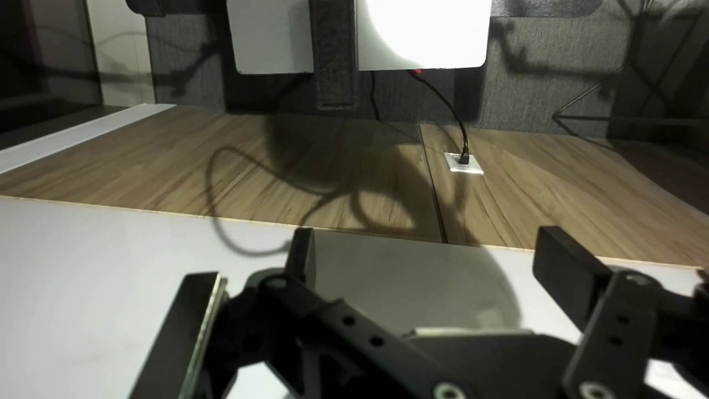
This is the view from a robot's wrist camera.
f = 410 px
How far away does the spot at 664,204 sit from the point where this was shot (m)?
0.935 m
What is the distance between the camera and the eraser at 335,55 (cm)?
45.7 cm
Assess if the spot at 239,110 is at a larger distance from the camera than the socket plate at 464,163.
yes
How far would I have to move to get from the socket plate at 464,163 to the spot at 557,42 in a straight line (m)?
0.623 m
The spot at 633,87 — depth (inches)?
55.6 in
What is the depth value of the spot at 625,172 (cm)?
113.0 cm
